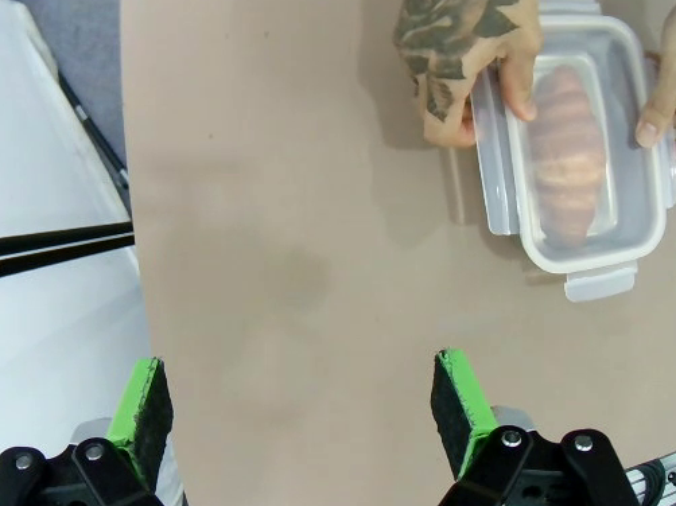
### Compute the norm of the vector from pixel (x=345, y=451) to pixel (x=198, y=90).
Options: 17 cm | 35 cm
35 cm

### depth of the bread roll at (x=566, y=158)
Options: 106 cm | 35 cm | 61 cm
35 cm

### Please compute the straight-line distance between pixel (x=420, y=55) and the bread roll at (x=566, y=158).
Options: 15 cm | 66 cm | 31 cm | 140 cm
15 cm

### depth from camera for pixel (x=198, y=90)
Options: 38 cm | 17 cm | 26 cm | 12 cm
38 cm

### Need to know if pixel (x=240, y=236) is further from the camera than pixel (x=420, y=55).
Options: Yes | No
Yes

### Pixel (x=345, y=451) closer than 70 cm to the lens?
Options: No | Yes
Yes

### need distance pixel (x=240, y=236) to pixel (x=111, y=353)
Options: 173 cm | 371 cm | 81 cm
81 cm

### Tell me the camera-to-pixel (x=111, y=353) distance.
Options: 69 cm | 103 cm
103 cm

